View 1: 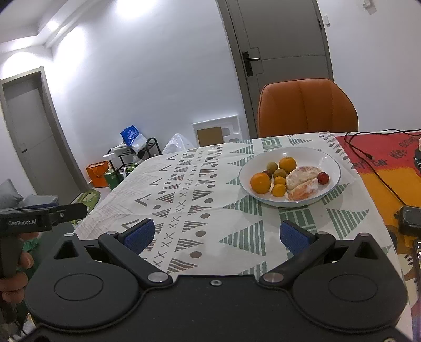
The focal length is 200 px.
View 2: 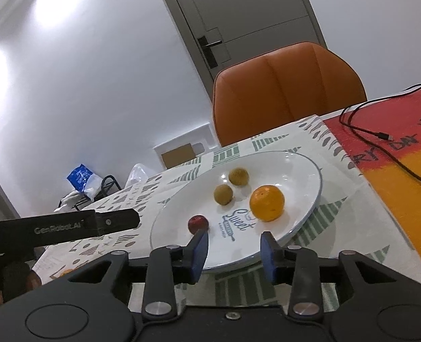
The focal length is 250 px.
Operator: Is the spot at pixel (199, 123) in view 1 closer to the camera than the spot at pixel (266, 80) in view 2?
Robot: No.
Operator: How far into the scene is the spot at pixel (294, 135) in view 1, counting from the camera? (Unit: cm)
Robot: 59.5cm.
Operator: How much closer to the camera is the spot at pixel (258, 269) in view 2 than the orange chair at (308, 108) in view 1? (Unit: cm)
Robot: 56.7cm.
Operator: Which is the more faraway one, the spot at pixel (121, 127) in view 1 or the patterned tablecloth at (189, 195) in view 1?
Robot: The spot at pixel (121, 127) in view 1.
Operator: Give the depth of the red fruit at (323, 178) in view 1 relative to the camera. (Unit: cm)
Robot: 33.5cm.
